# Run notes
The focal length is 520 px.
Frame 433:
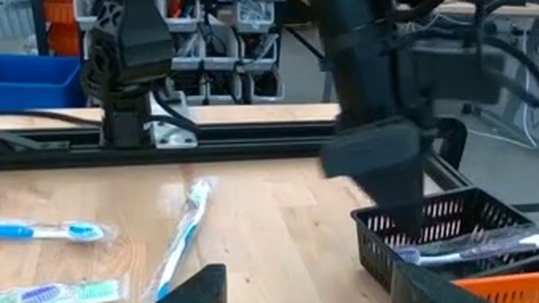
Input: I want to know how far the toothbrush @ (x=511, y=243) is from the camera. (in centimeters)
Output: 43.1 cm
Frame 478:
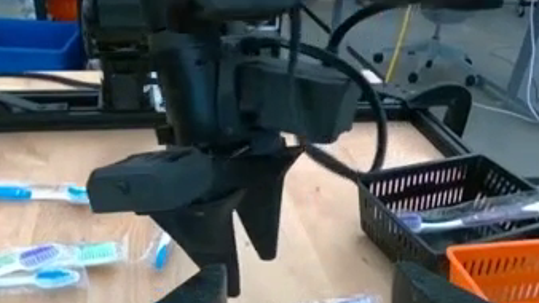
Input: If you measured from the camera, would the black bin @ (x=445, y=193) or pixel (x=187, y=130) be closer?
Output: Pixel (x=187, y=130)
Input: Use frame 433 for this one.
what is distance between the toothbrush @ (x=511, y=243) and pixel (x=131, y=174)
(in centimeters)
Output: 40.0 cm
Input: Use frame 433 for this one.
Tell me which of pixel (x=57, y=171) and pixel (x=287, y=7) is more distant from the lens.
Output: Pixel (x=287, y=7)
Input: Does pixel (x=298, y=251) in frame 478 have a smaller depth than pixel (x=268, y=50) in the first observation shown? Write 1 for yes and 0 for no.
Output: 1
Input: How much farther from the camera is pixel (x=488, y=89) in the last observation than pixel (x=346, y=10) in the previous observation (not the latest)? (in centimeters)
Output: 288.4 cm
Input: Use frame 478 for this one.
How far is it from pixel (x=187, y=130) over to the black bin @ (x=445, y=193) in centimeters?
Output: 31.7 cm
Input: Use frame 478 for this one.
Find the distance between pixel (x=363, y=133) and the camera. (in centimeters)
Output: 64.3 cm
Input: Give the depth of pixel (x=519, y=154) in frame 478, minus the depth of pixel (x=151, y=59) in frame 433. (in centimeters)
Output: 196.7 cm
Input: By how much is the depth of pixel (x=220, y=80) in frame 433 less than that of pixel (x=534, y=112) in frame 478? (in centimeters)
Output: 55.1 cm
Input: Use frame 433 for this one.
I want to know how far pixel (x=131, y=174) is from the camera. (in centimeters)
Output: 59.2 cm
